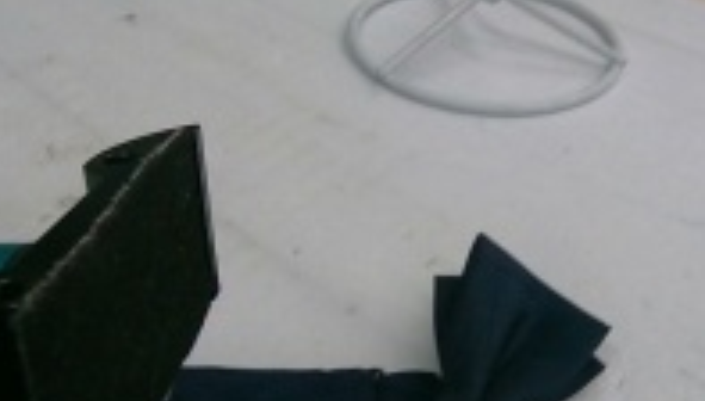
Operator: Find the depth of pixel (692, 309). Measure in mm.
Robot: 240 mm
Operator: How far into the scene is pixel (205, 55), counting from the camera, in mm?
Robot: 367 mm
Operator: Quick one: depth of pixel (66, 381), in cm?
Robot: 7.1 cm
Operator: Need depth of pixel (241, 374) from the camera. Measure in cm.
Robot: 21.1 cm
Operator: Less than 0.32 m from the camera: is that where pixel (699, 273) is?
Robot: yes
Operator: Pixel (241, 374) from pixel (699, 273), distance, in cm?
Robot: 15.1 cm
